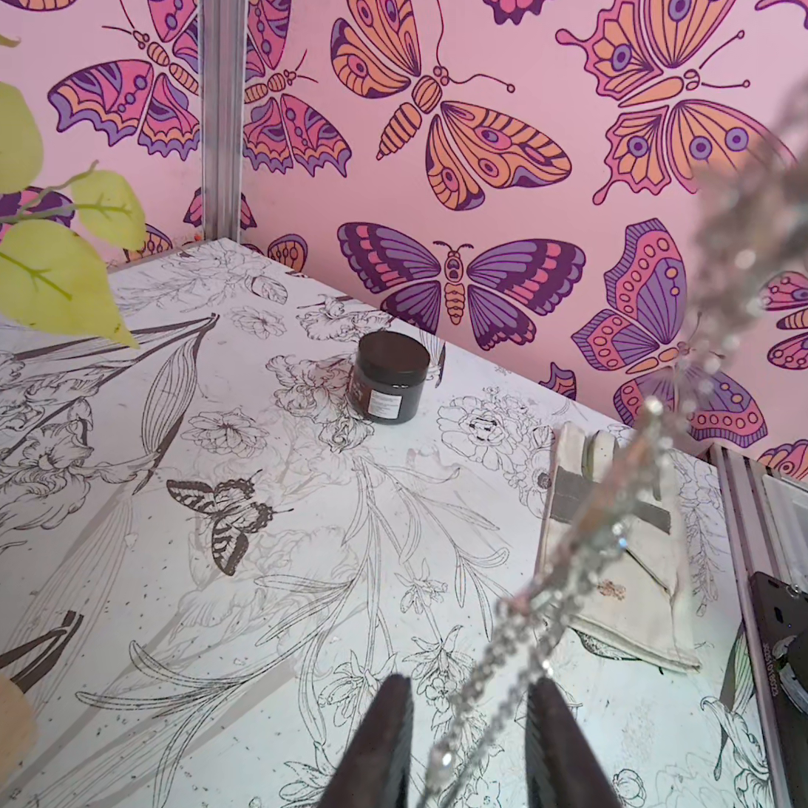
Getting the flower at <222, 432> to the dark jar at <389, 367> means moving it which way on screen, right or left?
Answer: right
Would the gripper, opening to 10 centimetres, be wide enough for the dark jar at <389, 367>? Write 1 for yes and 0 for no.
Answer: 1
